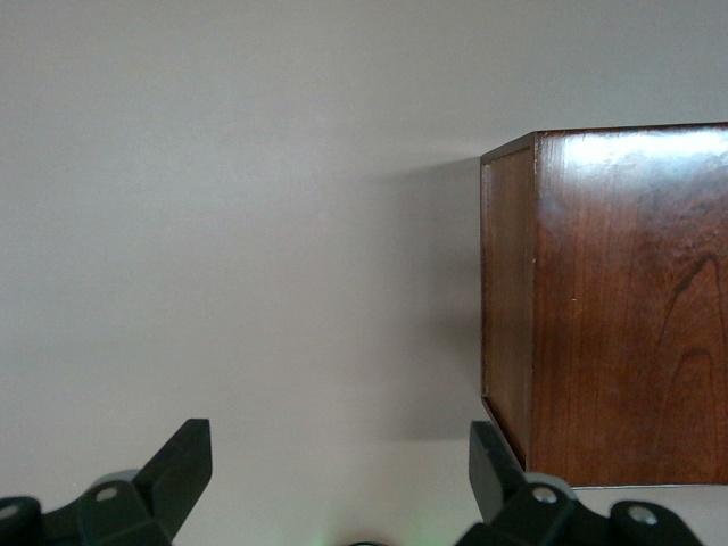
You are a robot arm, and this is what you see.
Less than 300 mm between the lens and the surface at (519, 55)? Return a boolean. False
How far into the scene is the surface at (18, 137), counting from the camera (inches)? 24 in
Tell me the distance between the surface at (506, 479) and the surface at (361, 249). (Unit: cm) 51 cm
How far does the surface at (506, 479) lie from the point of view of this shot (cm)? 11 cm
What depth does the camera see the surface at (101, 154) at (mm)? 598 mm
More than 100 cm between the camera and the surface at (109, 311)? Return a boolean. False
